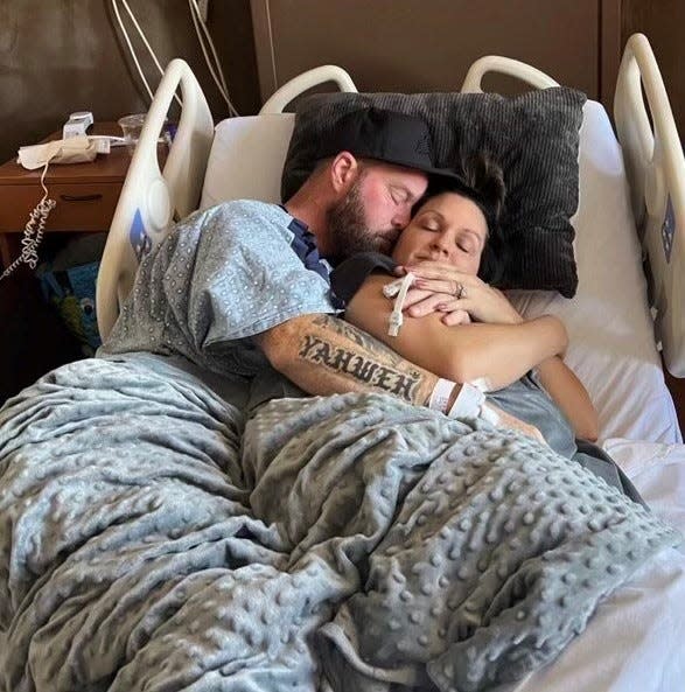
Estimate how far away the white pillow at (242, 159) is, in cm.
219.5
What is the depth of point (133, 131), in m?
2.619
